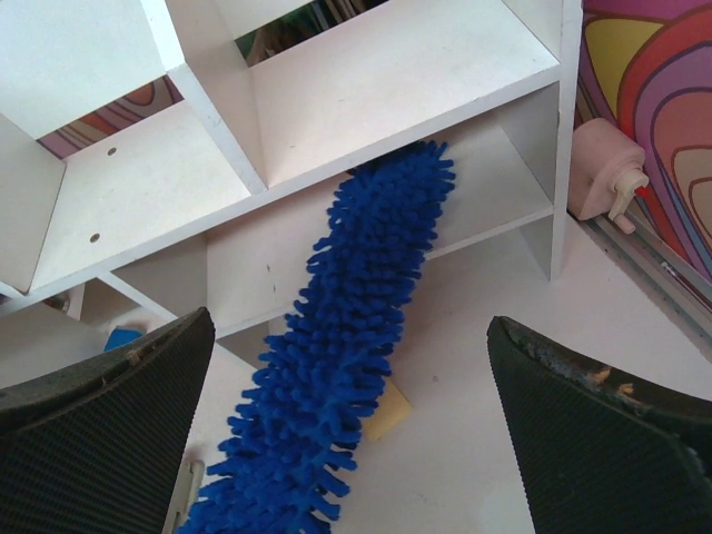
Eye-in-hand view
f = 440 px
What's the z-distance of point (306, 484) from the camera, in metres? 0.263 metres
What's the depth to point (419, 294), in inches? 19.0 inches
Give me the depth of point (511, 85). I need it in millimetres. 248 millimetres
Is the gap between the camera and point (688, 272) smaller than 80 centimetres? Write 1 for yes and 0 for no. 1
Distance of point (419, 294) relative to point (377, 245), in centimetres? 16.4 centimetres
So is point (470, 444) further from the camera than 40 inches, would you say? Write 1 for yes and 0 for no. 0
